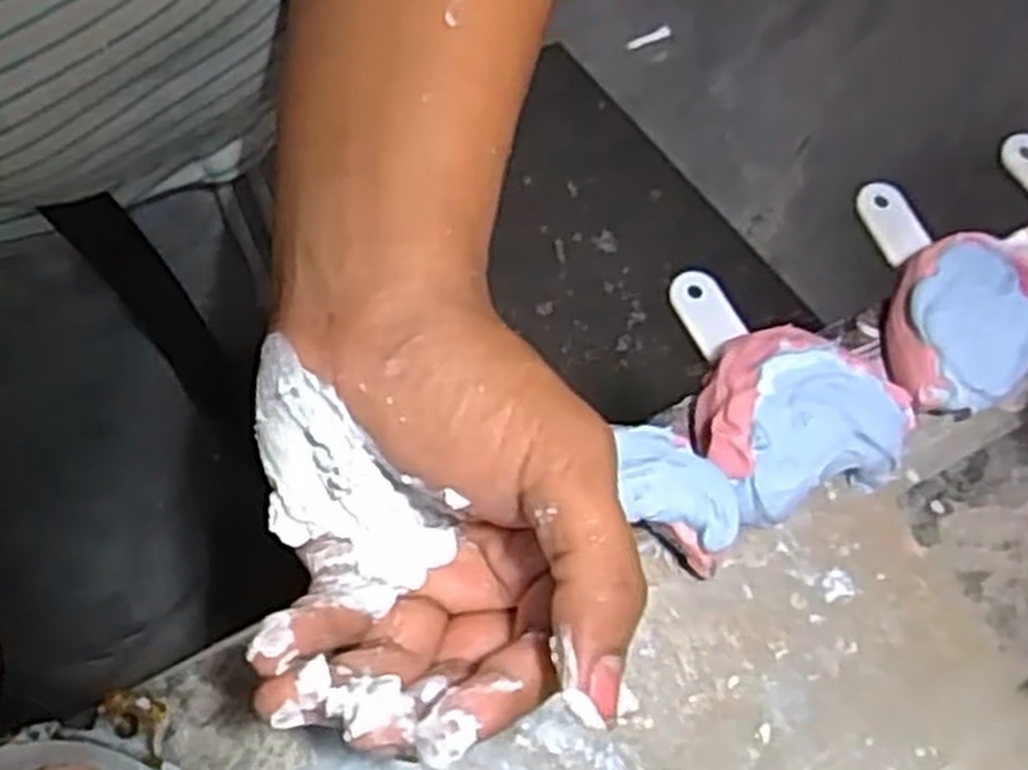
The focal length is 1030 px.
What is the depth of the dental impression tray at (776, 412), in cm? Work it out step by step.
Opposite edges: (673, 280), (899, 464)
True span ≈ 10.4 cm
Span in the image = √((899 − 673)² + (464 − 280)²) = 291 px
Depth = focal length × true span ÷ span in the image = 1030 × 10.4 ÷ 291 = 36.8 cm
